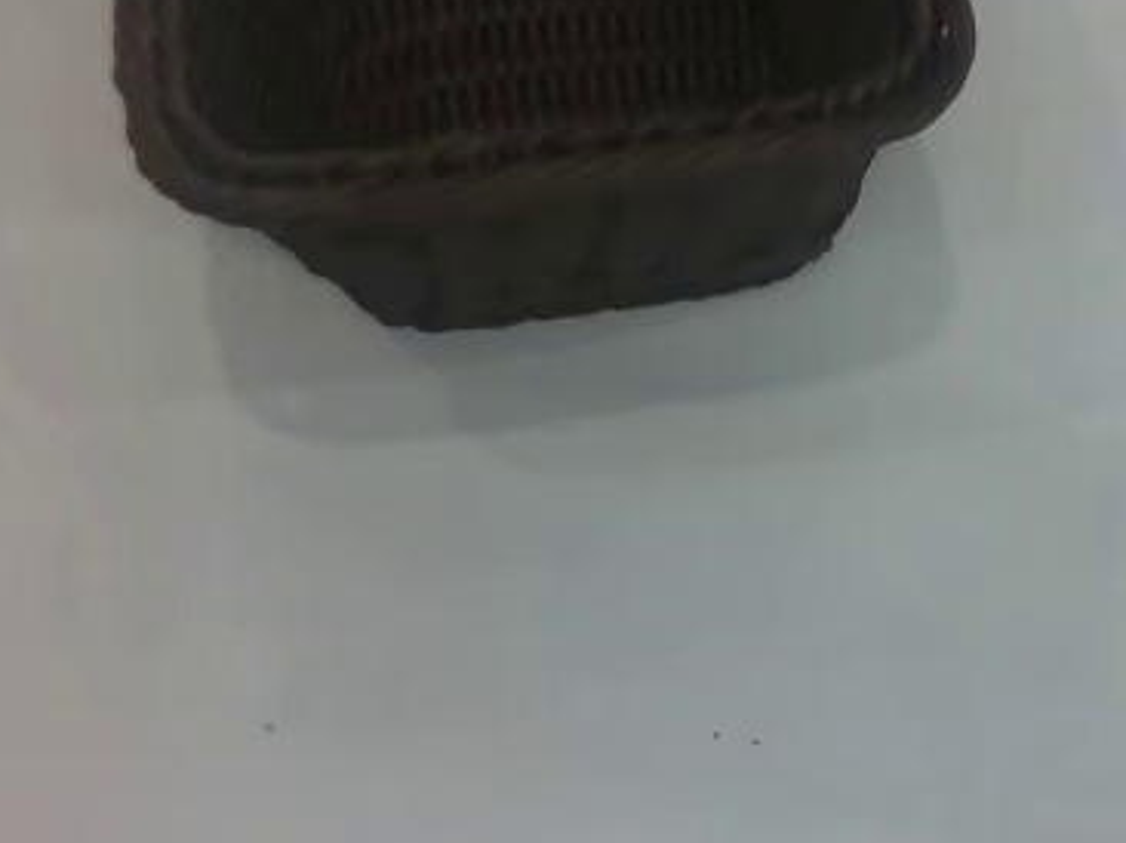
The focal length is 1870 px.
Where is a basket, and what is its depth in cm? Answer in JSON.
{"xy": [533, 26], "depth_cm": 55.3}
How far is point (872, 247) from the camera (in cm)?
54.7
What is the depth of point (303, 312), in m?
0.522
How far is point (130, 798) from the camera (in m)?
0.447
